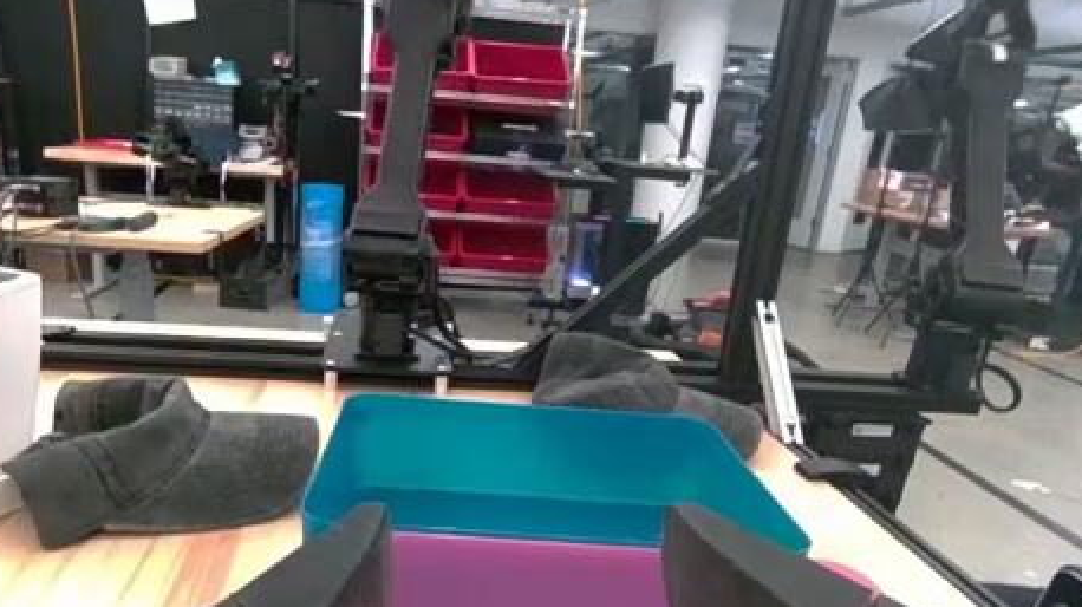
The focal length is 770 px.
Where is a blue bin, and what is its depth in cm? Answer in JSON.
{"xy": [494, 471], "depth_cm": 54.2}
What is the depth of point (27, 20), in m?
3.694
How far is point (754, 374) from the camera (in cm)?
79.2
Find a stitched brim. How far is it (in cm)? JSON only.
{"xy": [244, 480], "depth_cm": 52.0}
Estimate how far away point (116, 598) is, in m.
0.412
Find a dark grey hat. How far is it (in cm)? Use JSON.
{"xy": [150, 464], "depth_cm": 48.4}
